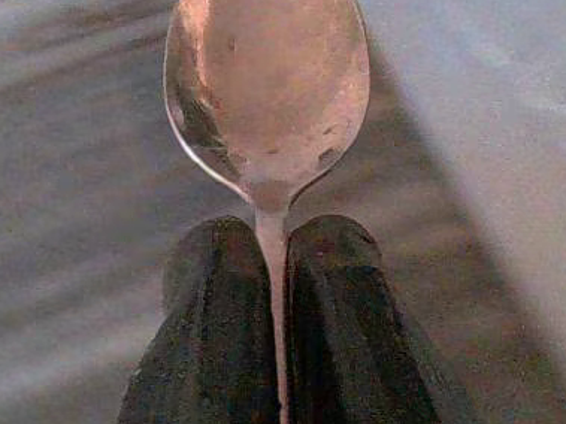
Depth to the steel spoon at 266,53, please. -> Roughly 12.1 centimeters.
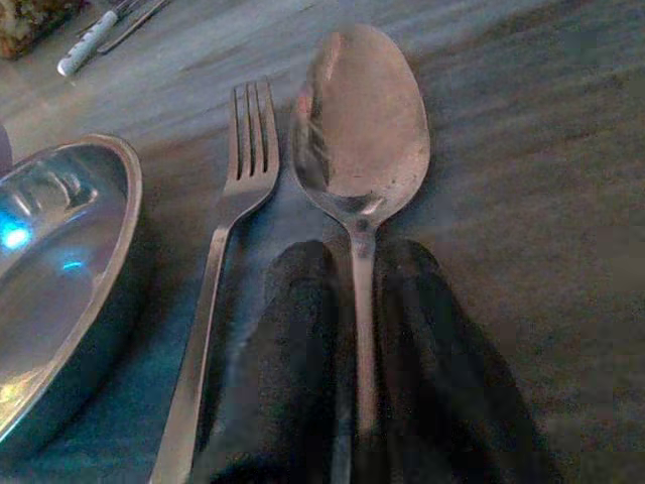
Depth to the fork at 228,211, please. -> Roughly 13.1 centimeters.
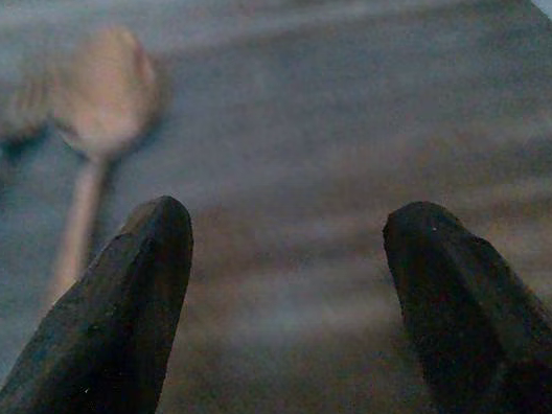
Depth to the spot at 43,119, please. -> Roughly 16.6 centimeters.
